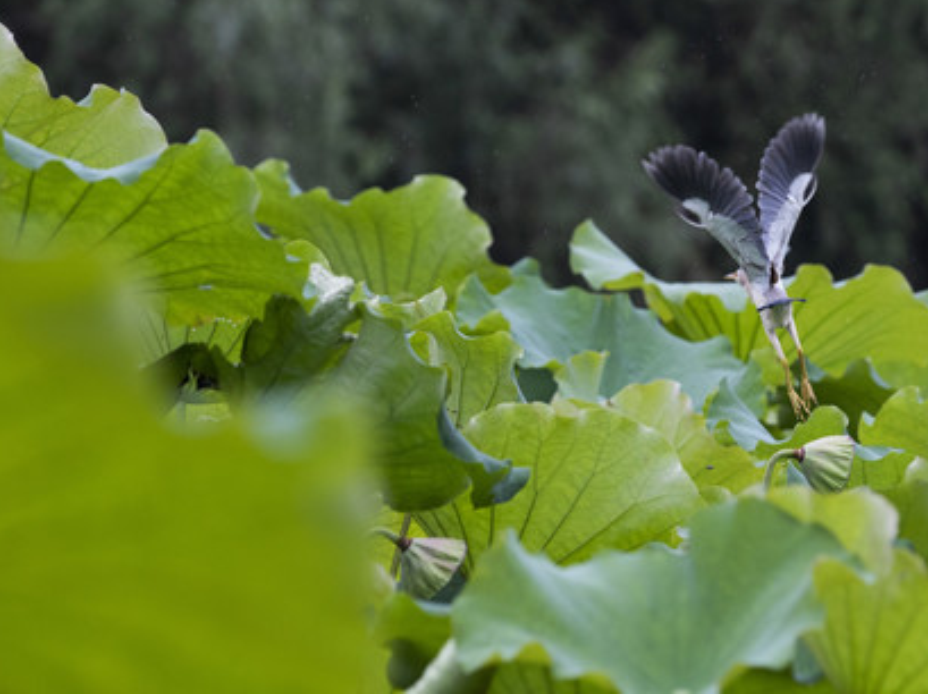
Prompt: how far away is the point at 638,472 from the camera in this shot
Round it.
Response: about 97in

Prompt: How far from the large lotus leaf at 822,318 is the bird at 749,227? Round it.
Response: about 30in

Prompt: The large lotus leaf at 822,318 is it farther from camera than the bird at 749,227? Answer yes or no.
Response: yes

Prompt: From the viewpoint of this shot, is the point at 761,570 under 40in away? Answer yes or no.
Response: no

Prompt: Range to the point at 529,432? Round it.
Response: about 98in

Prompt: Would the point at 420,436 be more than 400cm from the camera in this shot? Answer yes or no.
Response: no

